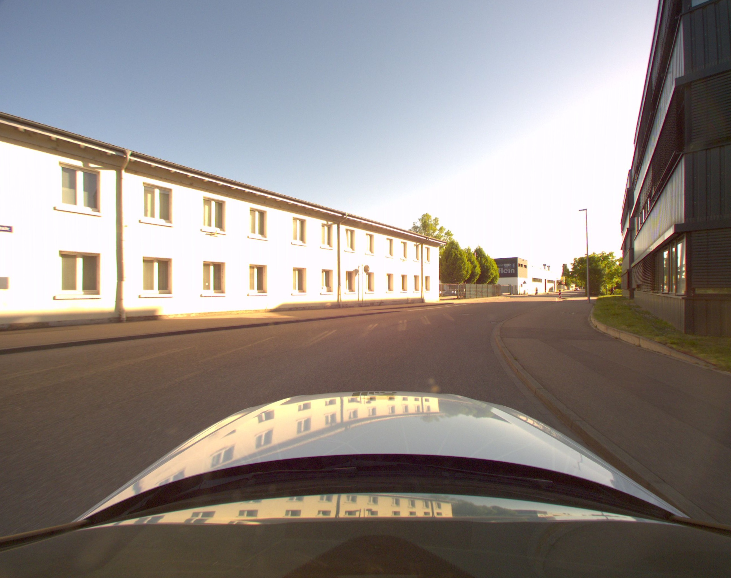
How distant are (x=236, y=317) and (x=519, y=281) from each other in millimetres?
61619

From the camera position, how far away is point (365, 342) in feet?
25.7

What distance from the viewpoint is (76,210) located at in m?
9.70

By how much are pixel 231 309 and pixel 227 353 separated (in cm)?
837

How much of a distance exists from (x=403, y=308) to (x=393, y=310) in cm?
414

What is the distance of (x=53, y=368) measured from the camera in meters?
5.00

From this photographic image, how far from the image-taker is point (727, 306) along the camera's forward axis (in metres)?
6.38

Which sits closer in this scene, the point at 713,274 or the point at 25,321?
the point at 713,274

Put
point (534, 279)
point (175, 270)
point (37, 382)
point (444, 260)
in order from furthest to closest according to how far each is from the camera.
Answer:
point (534, 279), point (444, 260), point (175, 270), point (37, 382)

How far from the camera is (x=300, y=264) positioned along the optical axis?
16.9 m

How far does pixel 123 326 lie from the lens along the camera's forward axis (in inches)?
382

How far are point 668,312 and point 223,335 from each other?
13885 millimetres

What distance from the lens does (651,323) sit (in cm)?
853

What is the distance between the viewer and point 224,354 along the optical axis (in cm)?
617

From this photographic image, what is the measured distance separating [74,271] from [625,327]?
1838 centimetres

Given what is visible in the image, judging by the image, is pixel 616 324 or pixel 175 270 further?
pixel 175 270

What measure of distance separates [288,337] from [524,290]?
220 feet

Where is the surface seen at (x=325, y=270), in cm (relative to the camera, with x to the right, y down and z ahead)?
(-308, -114, 1876)

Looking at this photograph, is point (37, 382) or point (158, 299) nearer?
point (37, 382)

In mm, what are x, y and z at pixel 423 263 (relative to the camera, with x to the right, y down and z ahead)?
(5469, -2451, 28249)

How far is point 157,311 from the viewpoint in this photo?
11468 mm

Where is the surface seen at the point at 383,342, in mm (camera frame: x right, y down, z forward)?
(371, 1566, 7920)

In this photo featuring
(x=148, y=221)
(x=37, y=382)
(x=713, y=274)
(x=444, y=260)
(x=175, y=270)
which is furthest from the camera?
(x=444, y=260)
